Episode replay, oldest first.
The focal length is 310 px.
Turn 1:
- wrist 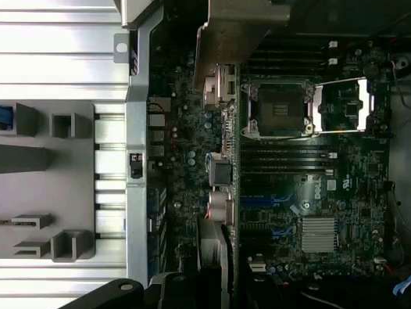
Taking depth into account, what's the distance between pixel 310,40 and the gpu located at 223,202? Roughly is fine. About 326 millimeters
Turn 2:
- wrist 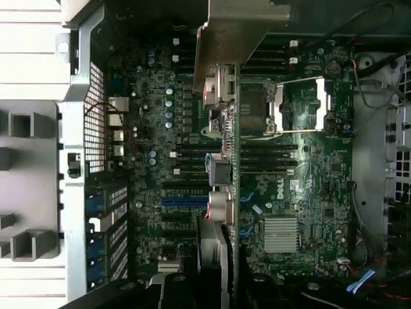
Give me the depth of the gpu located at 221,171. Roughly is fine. About 136 millimeters
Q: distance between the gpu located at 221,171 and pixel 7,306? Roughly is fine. About 424 millimeters
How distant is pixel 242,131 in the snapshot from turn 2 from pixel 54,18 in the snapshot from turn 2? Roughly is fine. About 287 millimeters
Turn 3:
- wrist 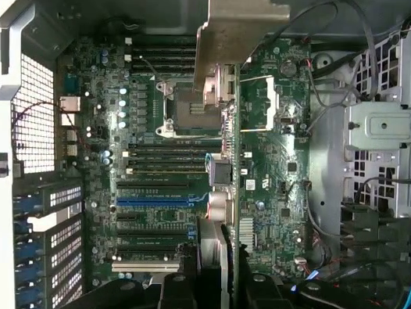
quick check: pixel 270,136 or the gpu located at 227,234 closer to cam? The gpu located at 227,234
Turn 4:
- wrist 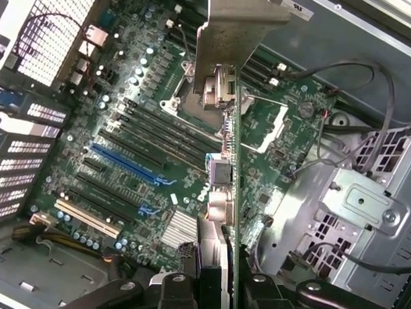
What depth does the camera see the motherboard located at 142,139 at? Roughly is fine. About 385 millimeters
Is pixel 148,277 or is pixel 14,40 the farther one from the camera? Pixel 148,277
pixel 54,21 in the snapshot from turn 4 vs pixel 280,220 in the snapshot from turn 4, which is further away Pixel 280,220 in the snapshot from turn 4
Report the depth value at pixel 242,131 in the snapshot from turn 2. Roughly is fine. About 391 millimeters
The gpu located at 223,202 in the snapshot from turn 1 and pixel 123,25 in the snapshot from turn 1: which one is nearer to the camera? The gpu located at 223,202 in the snapshot from turn 1
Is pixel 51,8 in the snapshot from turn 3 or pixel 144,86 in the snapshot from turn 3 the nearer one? Pixel 51,8 in the snapshot from turn 3
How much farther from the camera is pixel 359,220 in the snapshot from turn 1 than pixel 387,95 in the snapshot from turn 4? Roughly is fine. 52 millimeters
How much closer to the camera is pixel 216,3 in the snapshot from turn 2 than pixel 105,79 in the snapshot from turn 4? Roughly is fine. 279 millimeters
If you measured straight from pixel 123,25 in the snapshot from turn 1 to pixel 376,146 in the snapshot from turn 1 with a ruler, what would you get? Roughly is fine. About 338 millimeters
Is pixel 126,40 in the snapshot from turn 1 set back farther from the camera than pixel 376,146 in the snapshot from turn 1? Nope
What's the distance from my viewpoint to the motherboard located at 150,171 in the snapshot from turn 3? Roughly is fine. About 382 millimeters
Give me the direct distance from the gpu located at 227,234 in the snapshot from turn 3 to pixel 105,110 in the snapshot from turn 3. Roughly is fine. About 297 millimeters
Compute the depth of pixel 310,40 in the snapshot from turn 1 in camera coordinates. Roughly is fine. About 394 millimeters
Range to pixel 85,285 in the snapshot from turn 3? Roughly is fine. About 379 millimeters
